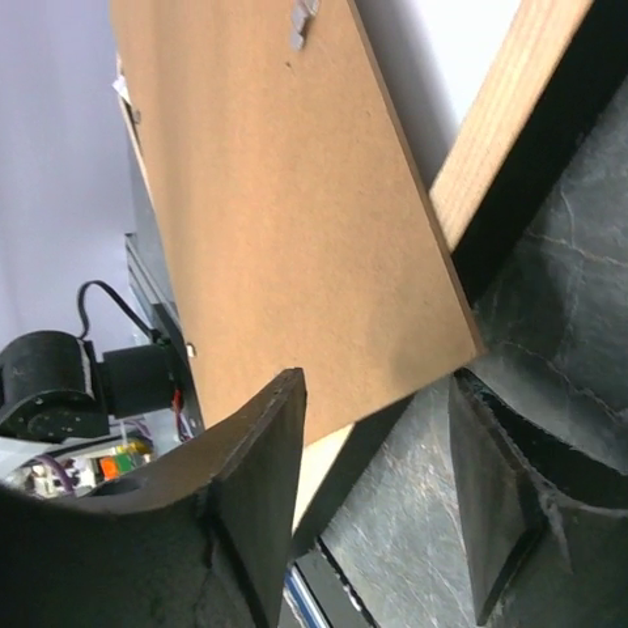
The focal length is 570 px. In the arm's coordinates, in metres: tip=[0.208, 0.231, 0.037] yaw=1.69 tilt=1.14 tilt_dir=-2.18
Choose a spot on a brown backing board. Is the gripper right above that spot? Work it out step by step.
Brown backing board: at (317, 288)
Where the gripper would land: (406, 373)
Error right in the image ≈ -0.054 m
Error up in the image ≈ 0.015 m
Image right, in the arm's axes = (cos(yaw), sin(yaw)) = (cos(1.69), sin(1.69)) = (-0.119, 0.993)
Image up, in the arm's axes = (-sin(yaw), cos(yaw)) = (-0.993, -0.119)
Move = error right × image right + error up × image up = -0.054 × (-0.119, 0.993) + 0.015 × (-0.993, -0.119) = (-0.008, -0.055) m
Goal = tip + move = (0.208, 0.231) + (-0.008, -0.055) = (0.200, 0.176) m
Length of the move = √((-0.008)² + (-0.055)²) = 0.056 m
Lined up (within 0.02 m)? 0.056 ≥ 0.02, so no
